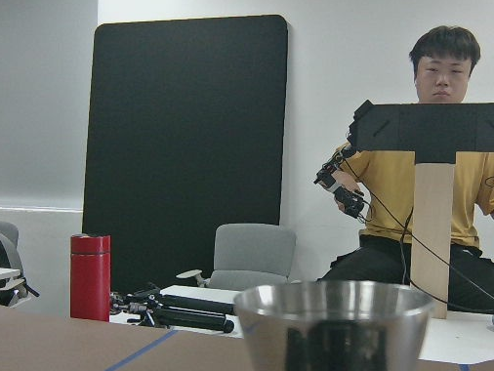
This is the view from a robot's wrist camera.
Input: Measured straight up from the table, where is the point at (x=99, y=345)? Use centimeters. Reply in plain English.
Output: It's 0.0 cm up.
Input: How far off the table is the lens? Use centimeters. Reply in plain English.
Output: The camera is at 22.2 cm.
